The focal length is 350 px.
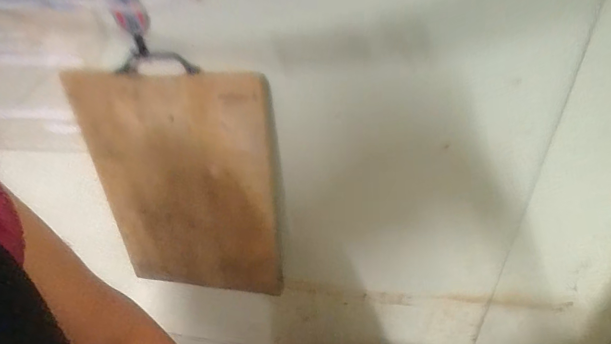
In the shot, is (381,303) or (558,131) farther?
(381,303)

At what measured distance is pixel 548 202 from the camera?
18.89 inches

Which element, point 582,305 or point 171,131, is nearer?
point 171,131

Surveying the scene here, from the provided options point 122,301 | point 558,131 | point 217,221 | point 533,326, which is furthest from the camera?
point 533,326

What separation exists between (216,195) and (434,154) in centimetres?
35.3

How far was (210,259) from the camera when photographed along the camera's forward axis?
61.1cm

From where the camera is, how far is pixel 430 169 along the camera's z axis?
1.934 ft

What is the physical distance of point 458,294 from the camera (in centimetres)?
61.4

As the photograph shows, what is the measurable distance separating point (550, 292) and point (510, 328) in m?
0.12

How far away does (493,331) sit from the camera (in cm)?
65.5

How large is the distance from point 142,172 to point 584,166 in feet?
1.97

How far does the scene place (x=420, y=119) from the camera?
52.2 cm

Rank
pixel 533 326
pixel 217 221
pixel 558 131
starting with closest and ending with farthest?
pixel 558 131 < pixel 217 221 < pixel 533 326

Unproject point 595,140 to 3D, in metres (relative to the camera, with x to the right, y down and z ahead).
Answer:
(0.339, -0.037, 0.409)

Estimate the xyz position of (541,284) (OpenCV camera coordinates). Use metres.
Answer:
(0.380, 0.181, 0.565)

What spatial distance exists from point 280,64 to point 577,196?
17.14 inches

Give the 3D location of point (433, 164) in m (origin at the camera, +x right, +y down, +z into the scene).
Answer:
(0.212, -0.013, 0.582)

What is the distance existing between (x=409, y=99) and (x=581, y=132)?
20.3 centimetres

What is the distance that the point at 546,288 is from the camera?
0.57 meters

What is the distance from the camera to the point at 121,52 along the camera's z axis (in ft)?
1.49

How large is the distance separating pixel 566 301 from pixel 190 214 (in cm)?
62.9

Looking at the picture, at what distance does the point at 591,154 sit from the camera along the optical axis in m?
0.42

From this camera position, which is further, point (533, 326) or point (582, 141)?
point (533, 326)
